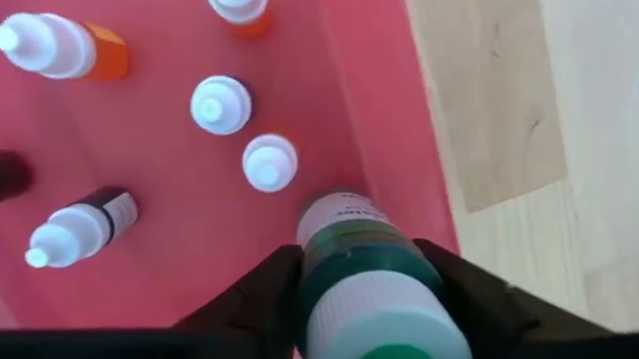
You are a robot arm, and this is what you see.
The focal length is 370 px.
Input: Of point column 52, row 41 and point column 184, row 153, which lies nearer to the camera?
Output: point column 52, row 41
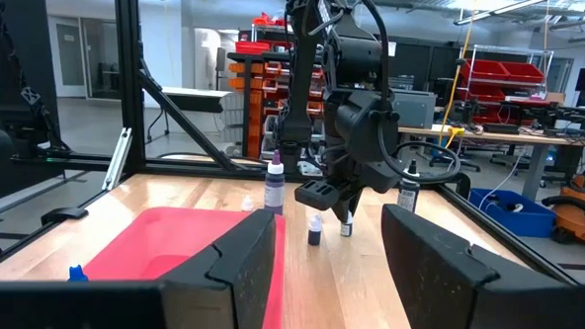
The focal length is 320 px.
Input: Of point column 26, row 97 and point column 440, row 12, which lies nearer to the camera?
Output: point column 26, row 97
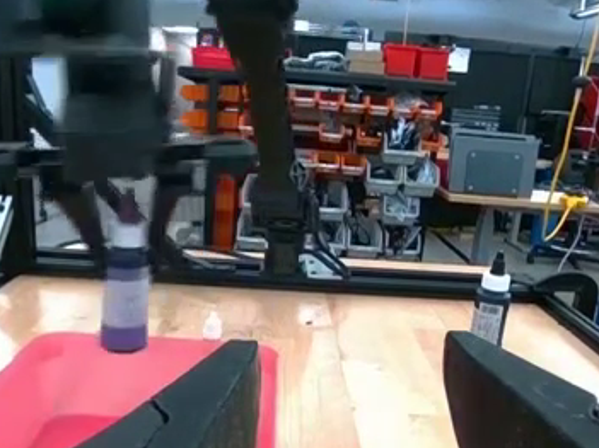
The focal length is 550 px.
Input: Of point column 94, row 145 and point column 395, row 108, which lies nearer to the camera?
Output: point column 94, row 145
